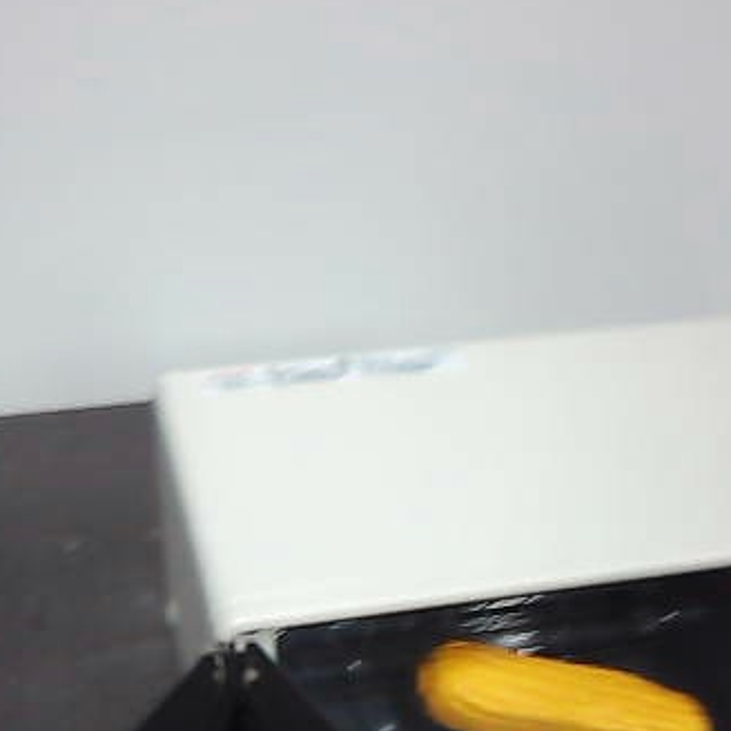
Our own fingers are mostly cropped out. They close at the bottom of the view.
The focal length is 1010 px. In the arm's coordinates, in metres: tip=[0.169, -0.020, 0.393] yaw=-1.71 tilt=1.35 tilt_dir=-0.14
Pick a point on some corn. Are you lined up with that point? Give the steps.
Corn: at (562, 703)
Going straight down, the gripper lands: below the picture
Offset right in the picture ≈ 0.152 m
Offset up in the picture ≈ 0.254 m
Picture right, in the arm's axes = (cos(yaw), sin(yaw)) = (cos(-1.71), sin(-1.71)) = (-0.139, -0.990)
Picture up, in the arm's axes = (-sin(yaw), cos(yaw)) = (0.990, -0.139)
Move = offset right · picture right + offset up · picture up = 0.152 · (-0.139, -0.990) + 0.254 · (0.990, -0.139) = (0.230, -0.186) m
Goal = tip + move = (0.169, -0.020) + (0.230, -0.186) = (0.399, -0.206) m
Length of the move = √(0.230² + (-0.186)²) = 0.296 m
Lined up (within 0.02 m)? 0.296 ≥ 0.02, so no
